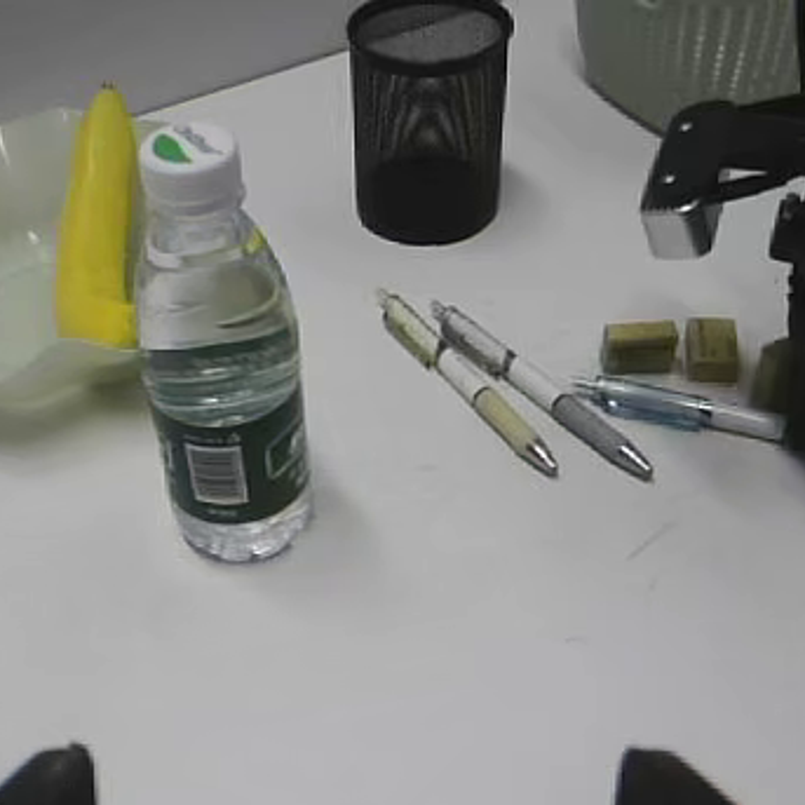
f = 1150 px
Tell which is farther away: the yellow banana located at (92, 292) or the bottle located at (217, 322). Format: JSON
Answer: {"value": "yellow banana"}
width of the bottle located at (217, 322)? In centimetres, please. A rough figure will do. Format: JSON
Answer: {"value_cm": 5}
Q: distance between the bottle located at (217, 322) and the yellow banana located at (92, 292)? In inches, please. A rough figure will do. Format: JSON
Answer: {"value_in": 7}
